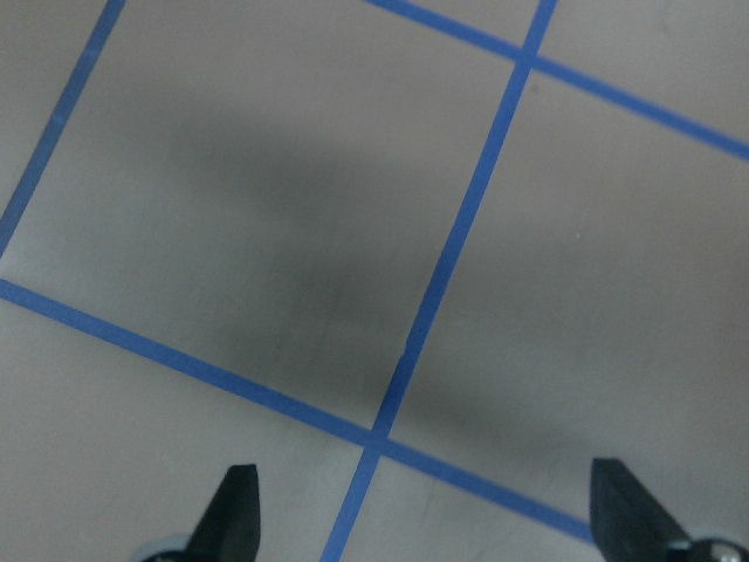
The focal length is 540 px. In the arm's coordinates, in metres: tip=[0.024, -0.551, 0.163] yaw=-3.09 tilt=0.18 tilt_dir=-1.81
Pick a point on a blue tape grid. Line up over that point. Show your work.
Blue tape grid: pixel (378, 445)
Spot straight below the gripper: (386, 395)
Error right in the image ~ -0.006 m
Error up in the image ~ -0.031 m
Image right, in the arm's axes = (cos(yaw), sin(yaw)) = (cos(-3.09), sin(-3.09)) = (-0.999, -0.052)
Image up, in the arm's axes = (-sin(yaw), cos(yaw)) = (0.052, -0.999)
Move = error right * image right + error up * image up = -0.006 * (-0.999, -0.052) + (-0.031) * (0.052, -0.999) = (0.004, 0.031) m
Target = tip + move = (0.024, -0.551) + (0.004, 0.031) = (0.028, -0.520) m
Length of the move = sqrt(0.004**2 + 0.031**2) = 0.031 m
Lined up before moving (within 0.02 m)? 0.031 >= 0.02, so no
